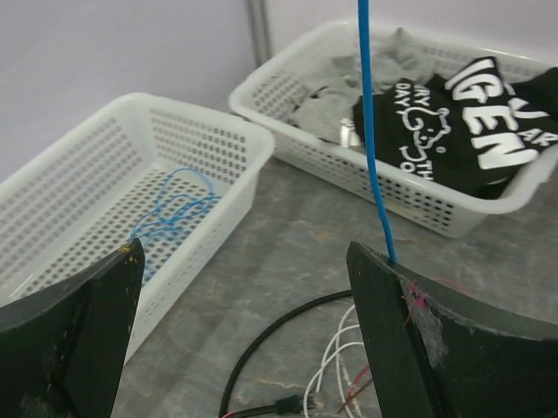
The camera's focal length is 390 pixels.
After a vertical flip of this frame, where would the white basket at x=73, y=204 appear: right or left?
left
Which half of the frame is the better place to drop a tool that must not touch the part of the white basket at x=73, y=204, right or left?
right
